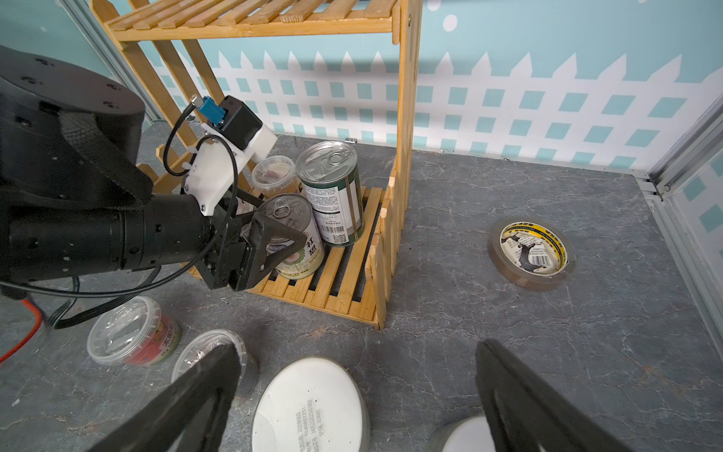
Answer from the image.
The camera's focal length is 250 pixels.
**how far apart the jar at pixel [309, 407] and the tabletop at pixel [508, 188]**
Looks like 43.4 centimeters.

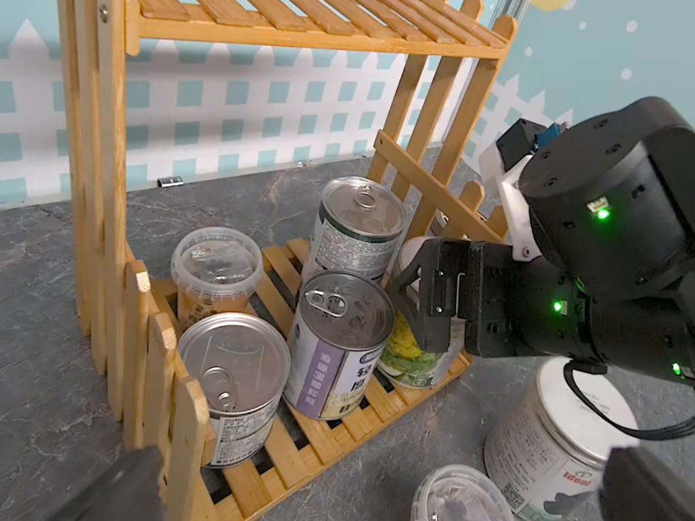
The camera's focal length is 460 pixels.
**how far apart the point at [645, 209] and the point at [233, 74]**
Looks like 50.8 centimeters.

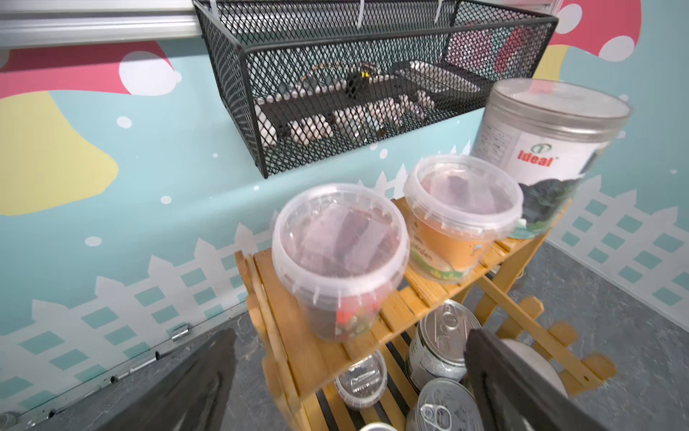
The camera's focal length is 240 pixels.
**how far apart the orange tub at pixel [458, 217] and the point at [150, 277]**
Looks like 42.7 centimeters.

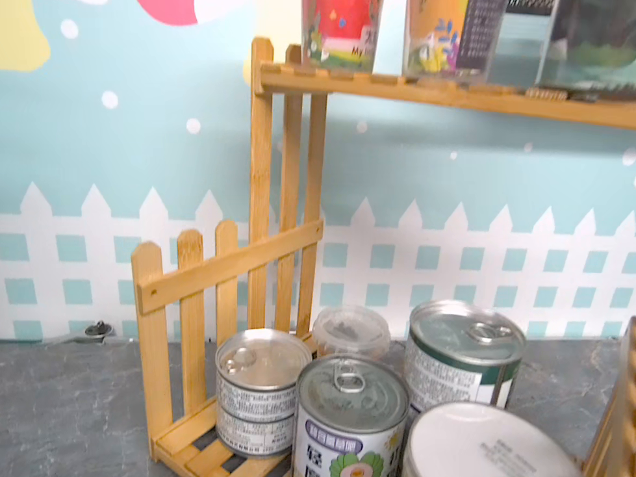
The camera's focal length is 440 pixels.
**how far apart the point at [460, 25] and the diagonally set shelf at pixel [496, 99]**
Looks like 4.5 centimeters.

